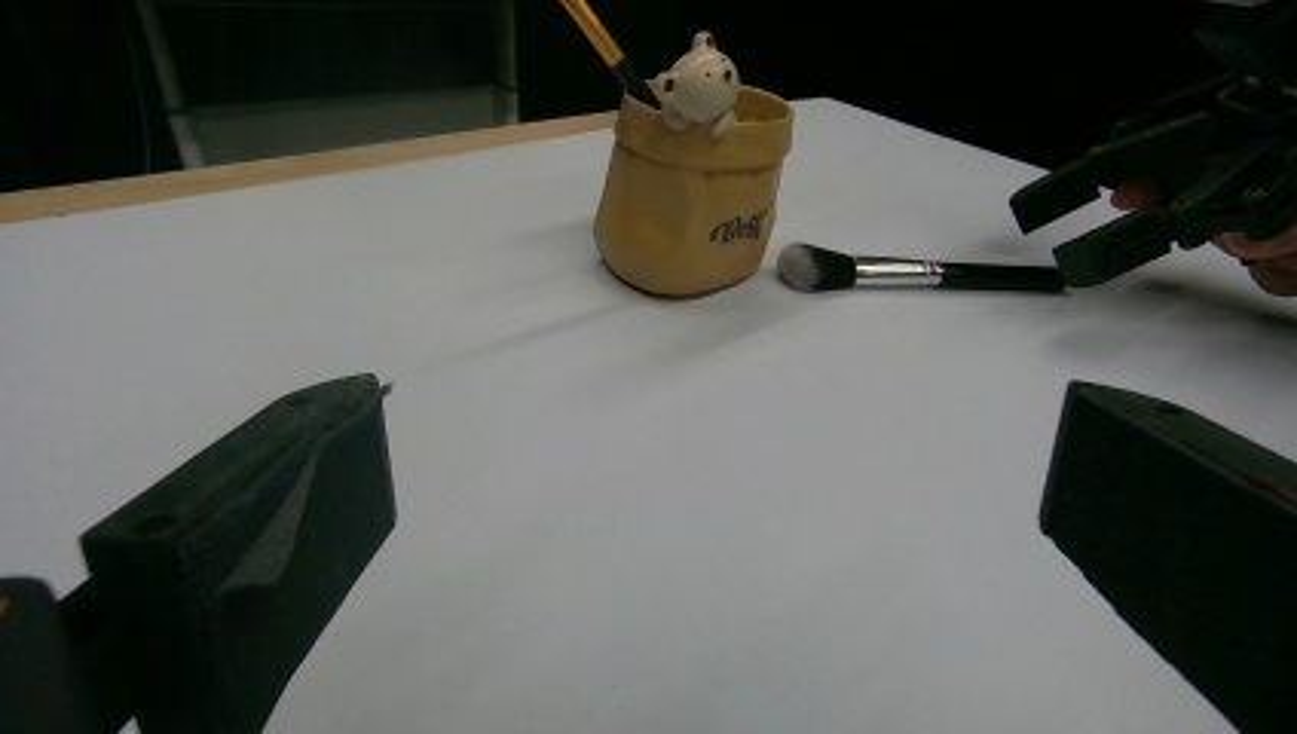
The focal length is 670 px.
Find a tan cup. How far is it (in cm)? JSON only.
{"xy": [689, 185], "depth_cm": 26.8}
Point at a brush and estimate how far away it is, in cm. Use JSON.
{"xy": [818, 267], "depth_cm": 31.1}
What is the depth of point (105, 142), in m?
1.36
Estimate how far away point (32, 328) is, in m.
0.23
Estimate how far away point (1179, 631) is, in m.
0.07
